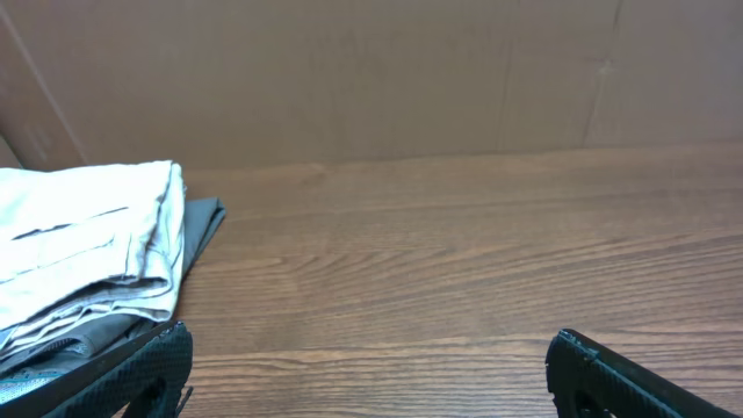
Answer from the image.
The lateral shift required before the jaws line up with the cloth @ x=91, y=218 is 10.5 inches left.
The forward distance from the fingertips along the approach axis to the cloth @ x=91, y=218 is 9.5 inches.
To bring the tool in line with the grey garment @ x=58, y=355, nudge it left.
In the camera picture, the jaws need to travel toward the grey garment @ x=58, y=355 by going down.
